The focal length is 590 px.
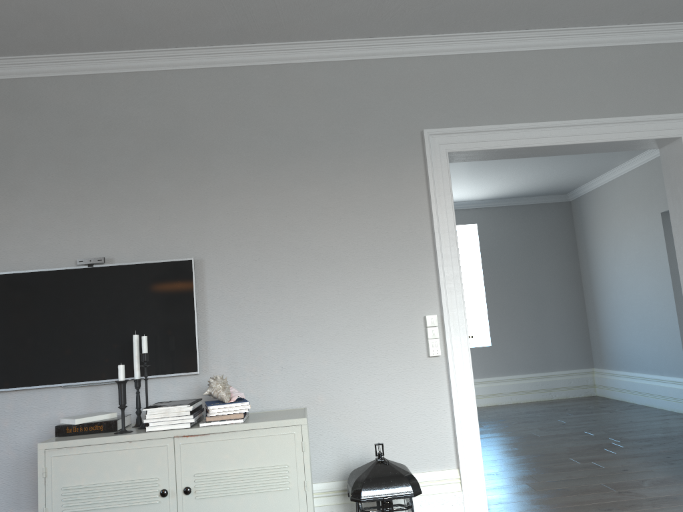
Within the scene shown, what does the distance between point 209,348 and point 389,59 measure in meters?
1.91

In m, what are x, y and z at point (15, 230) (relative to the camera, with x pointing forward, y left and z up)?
(3.15, 1.74, 0.12)

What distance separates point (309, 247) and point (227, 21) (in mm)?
1246

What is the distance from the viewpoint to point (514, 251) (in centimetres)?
810

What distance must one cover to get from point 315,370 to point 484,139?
5.23 feet

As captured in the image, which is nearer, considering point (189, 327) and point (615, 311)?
point (189, 327)

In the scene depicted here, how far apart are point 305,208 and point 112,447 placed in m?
1.52

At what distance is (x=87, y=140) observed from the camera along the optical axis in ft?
10.6

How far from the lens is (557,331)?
798cm

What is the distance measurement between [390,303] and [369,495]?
1032 millimetres

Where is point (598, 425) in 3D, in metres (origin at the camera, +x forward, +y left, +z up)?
(5.82, -2.53, -1.70)

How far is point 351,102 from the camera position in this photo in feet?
11.0

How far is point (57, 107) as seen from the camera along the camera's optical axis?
326 centimetres

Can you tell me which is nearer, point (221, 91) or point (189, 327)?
point (189, 327)

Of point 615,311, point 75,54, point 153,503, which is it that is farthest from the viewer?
point 615,311

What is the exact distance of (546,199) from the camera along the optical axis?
8.19m

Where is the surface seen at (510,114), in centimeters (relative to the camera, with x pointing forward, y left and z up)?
(340, -97, 79)

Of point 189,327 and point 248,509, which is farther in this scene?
point 189,327

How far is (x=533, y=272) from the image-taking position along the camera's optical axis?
8.07 meters

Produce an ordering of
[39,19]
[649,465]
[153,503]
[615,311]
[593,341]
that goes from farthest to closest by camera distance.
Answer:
[593,341] > [615,311] > [649,465] > [39,19] > [153,503]

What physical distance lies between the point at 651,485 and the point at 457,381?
5.41ft

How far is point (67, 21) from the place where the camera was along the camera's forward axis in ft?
9.54

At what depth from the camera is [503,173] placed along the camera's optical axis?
22.0ft
